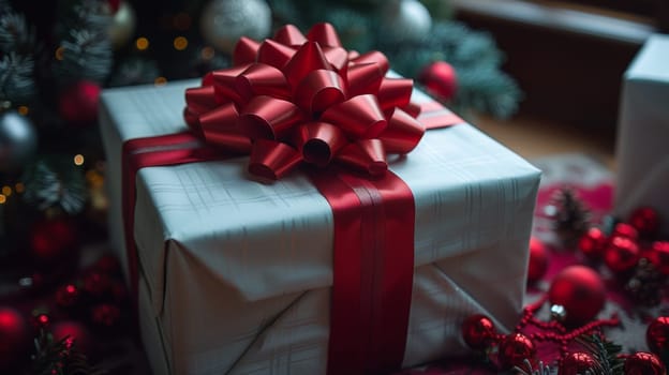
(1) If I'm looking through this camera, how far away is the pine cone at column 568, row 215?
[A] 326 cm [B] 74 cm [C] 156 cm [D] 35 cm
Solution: B
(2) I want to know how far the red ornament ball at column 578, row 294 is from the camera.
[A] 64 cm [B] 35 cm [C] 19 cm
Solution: A
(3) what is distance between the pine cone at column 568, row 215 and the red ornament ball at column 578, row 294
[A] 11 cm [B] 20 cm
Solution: A
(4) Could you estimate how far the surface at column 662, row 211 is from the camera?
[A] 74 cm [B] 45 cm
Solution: A
